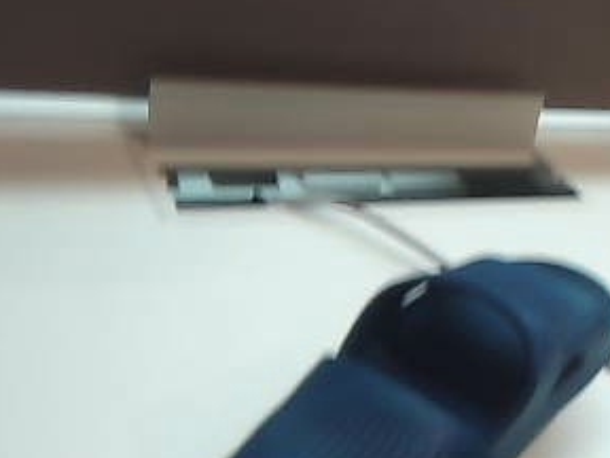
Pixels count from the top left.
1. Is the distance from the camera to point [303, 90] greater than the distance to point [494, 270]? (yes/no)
yes
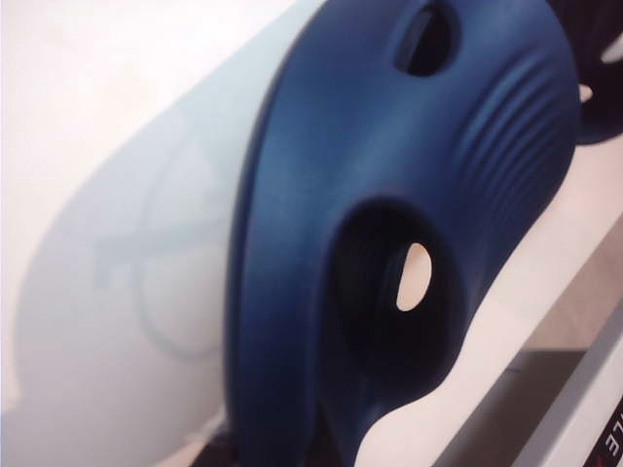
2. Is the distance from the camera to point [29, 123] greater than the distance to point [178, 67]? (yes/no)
no
